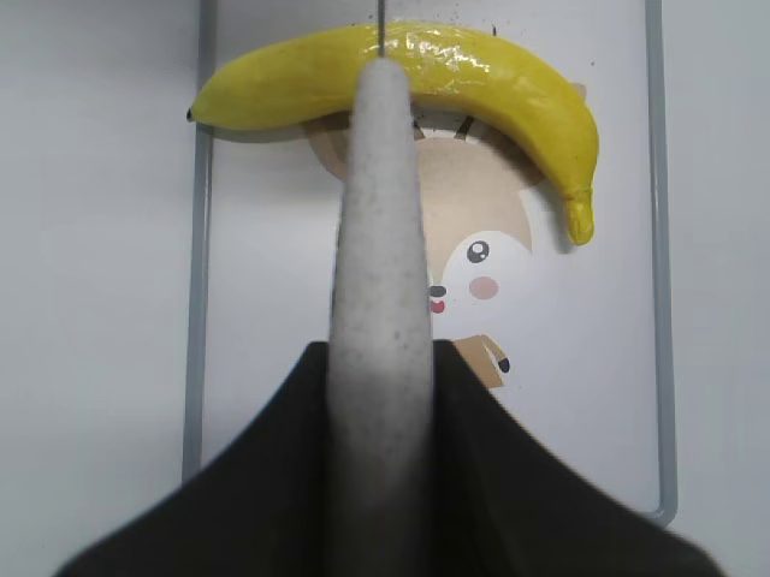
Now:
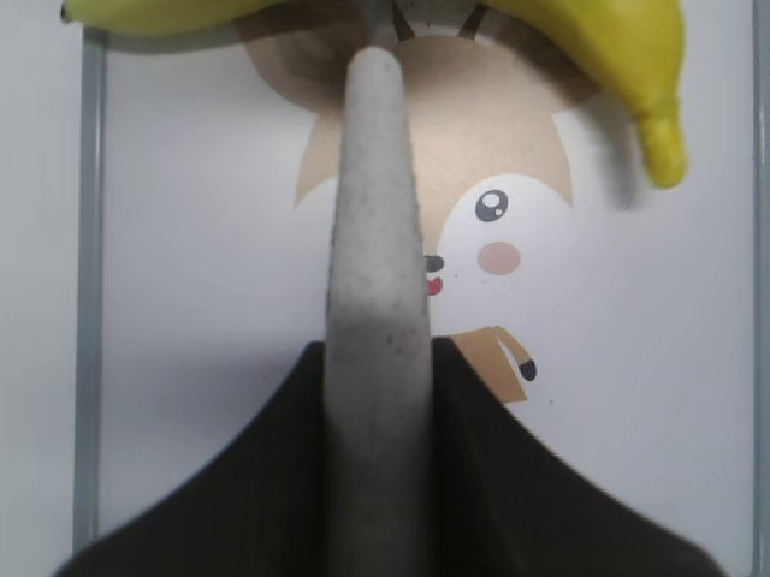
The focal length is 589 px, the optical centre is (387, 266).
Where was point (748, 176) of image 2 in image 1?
[646, 234]
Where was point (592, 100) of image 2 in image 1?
[542, 183]
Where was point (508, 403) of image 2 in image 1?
[491, 389]
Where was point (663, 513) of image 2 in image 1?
[597, 465]
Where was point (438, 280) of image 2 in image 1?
[442, 303]
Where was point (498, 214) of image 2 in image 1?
[482, 257]
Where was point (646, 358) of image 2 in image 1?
[583, 356]
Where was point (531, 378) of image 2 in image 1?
[506, 370]
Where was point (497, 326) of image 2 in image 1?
[483, 334]
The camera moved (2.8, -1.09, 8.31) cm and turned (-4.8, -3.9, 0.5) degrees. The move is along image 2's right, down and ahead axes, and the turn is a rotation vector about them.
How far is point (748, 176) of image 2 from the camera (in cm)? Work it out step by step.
Same point in image 1: (646, 234)
Lens distortion: small
With the camera's turn undone = (646, 234) rotated by (4.8, 3.9, -0.5) degrees = (697, 180)
Parallax in x = 697 - 748 = -51 px
Pixels from centre = 697 - 387 = 310 px
Depth = (focal length · move right - pixels from centre · move ahead) / parallax = (589 · 2.8 - 310 · 8.31) / (-51) = (1649.2 - 2576.1) / (-51) = -926.9 / (-51) = 18.2 cm
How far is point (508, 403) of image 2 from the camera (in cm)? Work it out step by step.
Same point in image 1: (491, 389)
Lens distortion: small
With the camera's turn undone = (491, 389) rotated by (4.8, 3.9, -0.5) degrees = (532, 339)
Parallax in y = 339 - 403 = -64 px
Pixels from centre = 339 - 266 = 73 px
Depth = (focal length · move down - pixels from centre · move ahead) / parallax = (589 · (-1.09) - 73 · 8.31) / (-64) = (-642.01 - 606.63) / (-64) = -1248.64 / (-64) = 19.5 cm
